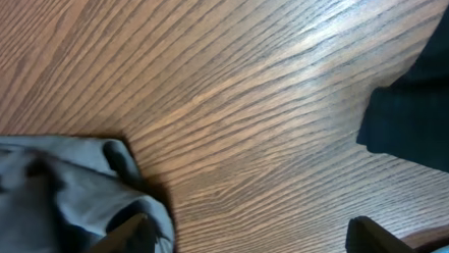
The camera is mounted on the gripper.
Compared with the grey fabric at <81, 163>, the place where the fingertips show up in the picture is lower.
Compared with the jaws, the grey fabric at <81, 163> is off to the left.
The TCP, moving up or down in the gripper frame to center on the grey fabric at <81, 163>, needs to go 10 centimeters down.
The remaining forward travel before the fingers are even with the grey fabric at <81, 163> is 19 centimeters.
